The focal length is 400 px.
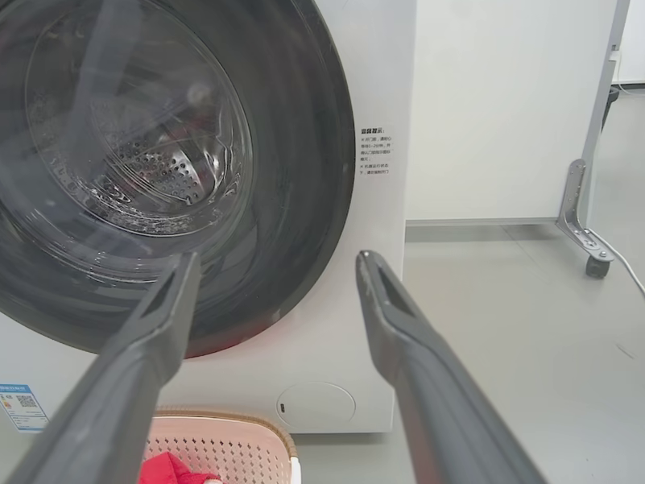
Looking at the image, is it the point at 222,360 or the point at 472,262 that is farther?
the point at 472,262

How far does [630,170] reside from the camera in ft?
5.383

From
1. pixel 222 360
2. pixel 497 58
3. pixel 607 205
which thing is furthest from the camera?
pixel 607 205

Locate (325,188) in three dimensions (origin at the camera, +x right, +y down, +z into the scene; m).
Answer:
(0.003, -0.051, 0.384)

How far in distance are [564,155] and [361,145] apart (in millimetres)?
838

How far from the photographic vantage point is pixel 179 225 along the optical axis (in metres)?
0.451

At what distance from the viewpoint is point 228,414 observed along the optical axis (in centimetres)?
46.7

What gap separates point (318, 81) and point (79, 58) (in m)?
0.240

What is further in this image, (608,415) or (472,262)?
(472,262)

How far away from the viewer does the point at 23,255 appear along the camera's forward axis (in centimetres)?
42.7

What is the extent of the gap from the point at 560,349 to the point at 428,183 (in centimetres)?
46.7

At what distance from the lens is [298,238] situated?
405mm

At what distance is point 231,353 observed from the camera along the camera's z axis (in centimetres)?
49.6

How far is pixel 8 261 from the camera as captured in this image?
1.386 feet

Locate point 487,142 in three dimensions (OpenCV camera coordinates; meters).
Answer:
(0.391, -0.238, 0.980)

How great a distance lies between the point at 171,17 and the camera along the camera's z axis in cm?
32.7

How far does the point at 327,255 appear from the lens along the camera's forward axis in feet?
1.363

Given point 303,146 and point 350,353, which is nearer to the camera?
point 303,146

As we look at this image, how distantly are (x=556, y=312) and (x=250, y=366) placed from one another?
0.681 m

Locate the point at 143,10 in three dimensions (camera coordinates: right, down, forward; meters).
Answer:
(-0.153, -0.199, 0.330)

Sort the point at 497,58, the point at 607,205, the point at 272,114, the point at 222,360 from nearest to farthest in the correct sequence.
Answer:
the point at 272,114, the point at 222,360, the point at 497,58, the point at 607,205

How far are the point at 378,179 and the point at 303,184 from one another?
7.7cm

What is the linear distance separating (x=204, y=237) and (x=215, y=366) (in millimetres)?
182
